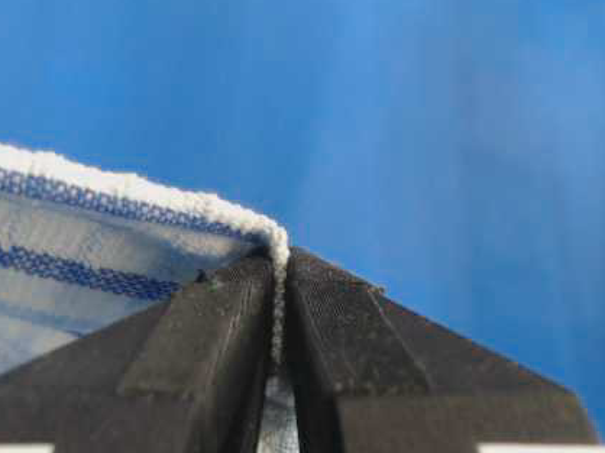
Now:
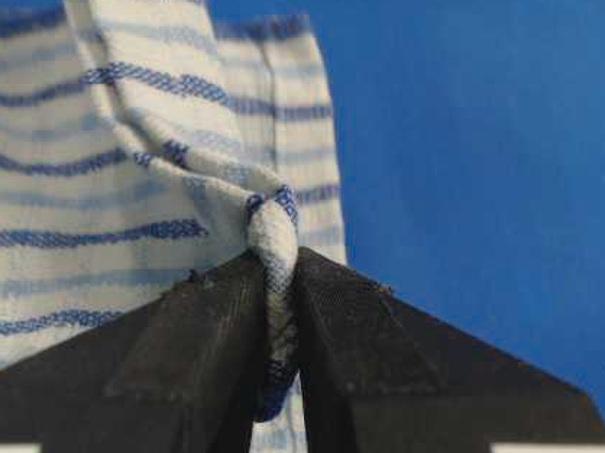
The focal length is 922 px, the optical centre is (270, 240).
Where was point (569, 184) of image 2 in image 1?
out of view
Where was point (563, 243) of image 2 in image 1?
out of view
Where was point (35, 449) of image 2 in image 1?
on the gripper
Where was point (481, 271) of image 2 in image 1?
out of view
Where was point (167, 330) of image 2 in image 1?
on the gripper
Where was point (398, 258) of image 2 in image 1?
out of view
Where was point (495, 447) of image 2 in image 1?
on the gripper
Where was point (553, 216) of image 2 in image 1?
out of view
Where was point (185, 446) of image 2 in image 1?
on the gripper
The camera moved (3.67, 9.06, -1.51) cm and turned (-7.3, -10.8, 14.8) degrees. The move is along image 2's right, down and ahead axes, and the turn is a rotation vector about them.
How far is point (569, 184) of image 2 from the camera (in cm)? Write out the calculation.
In image 1: out of view, so can't triangulate
Estimated depth ≈ 28.1 cm
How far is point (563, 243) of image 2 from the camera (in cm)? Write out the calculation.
In image 1: out of view, so can't triangulate
Estimated depth ≈ 27.1 cm
